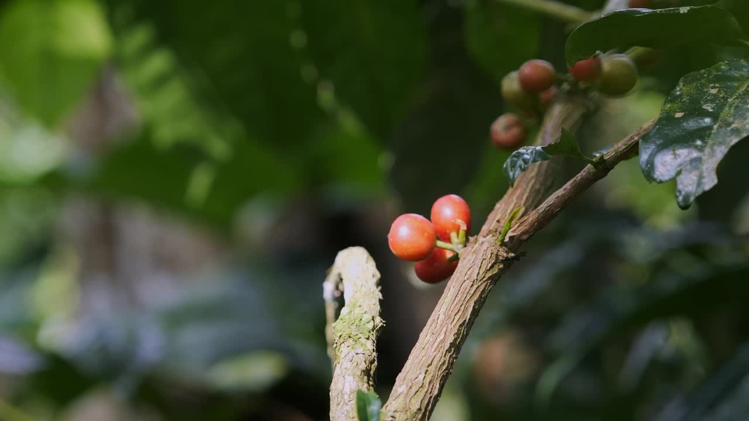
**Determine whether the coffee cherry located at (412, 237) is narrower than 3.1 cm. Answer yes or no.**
Yes

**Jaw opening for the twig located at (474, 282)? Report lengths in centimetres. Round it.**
Around 1 cm

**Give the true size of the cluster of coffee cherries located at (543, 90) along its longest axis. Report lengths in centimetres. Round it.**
Around 5 cm

